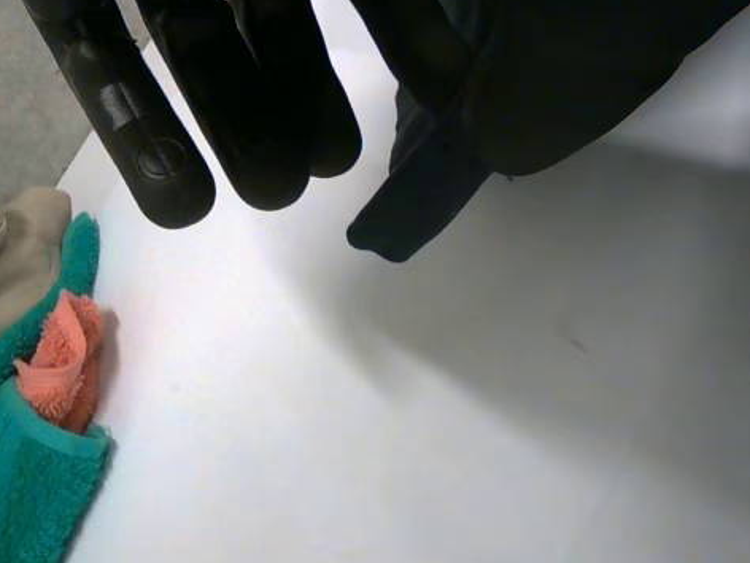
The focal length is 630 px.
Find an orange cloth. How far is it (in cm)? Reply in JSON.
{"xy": [64, 361], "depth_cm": 26.1}
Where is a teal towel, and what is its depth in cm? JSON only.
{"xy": [10, 466], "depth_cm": 23.5}
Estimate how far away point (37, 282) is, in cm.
34.8
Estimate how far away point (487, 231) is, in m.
0.172
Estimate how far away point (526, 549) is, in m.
0.125
